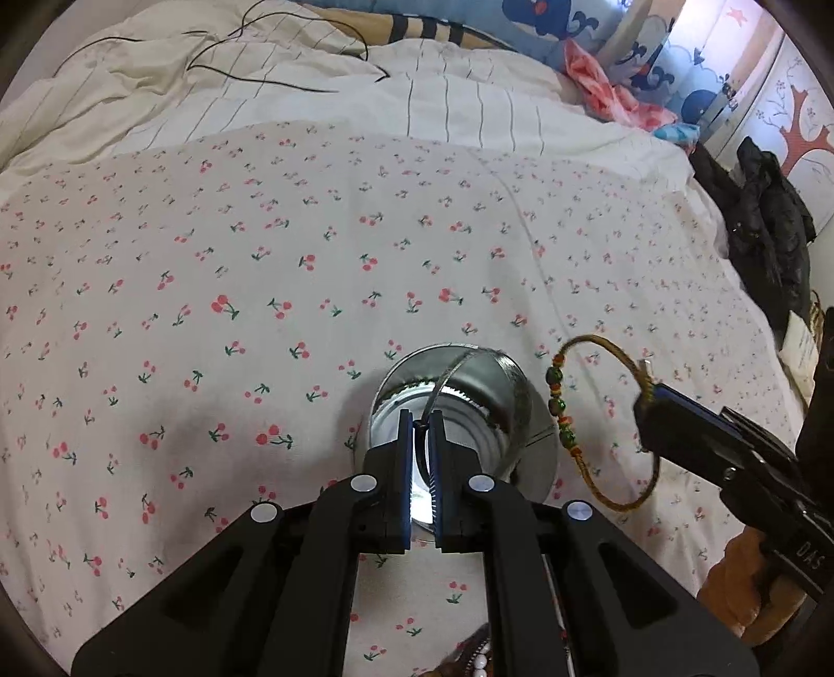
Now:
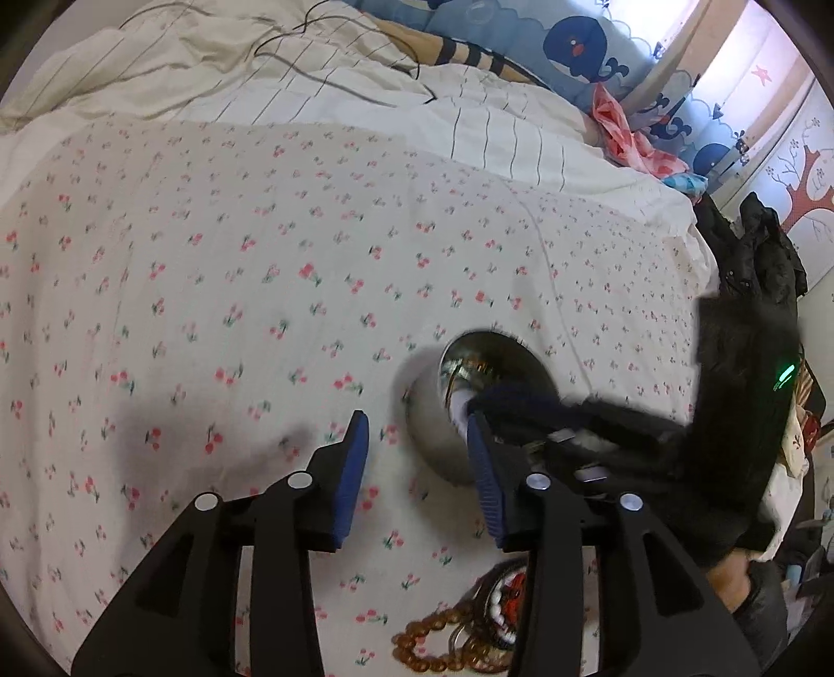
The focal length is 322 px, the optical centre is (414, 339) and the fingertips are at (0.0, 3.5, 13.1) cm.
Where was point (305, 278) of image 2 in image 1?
[221, 311]
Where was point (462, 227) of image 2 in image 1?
[418, 212]
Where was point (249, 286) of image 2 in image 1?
[164, 331]
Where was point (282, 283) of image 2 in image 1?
[197, 320]
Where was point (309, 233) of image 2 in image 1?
[228, 254]
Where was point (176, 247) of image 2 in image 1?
[99, 298]
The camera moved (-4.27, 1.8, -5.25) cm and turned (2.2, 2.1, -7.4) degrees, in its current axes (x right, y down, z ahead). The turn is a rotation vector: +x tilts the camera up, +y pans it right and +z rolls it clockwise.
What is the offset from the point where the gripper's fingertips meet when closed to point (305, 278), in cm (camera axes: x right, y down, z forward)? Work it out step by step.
Match in image 1: (221, 311)
Lens distortion: too large to triangulate
Depth by eye ≈ 21.9 cm
Right of the camera ≈ -7.8 cm
Down from the camera ≈ -4.4 cm
From the fingertips = (right, down, depth) - fingertips = (-7.8, -4.4, 21.9) - (0.0, 3.5, 13.1) = (-7.8, -7.9, 8.8) cm
Between the fingers? no
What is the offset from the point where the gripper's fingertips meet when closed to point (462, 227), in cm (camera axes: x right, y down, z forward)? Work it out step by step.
Match in image 1: (418, 212)
Lens distortion: small
Without the rotation = (418, 212) rotated by (-2.2, -2.1, 7.4) degrees = (422, 227)
Disparity in x = 422 - 462 = -40 px
Pixels from centre = 422 - 414 = 8 px
Depth = (focal length · move right - pixels from centre · move ahead) / disparity = (322 · (-4.27) - 8 · (-5.25)) / (-40) = (-1374.94 - (-42)) / (-40) = -1332.94 / (-40) = 33.3 cm
Right of the camera ≈ 5.1 cm
Down from the camera ≈ -12.2 cm
From the fingertips = (right, down, depth) - fingertips = (5.1, -12.2, 33.3) - (0.0, 3.5, 13.1) = (5.1, -15.7, 20.2) cm
Between the fingers? no
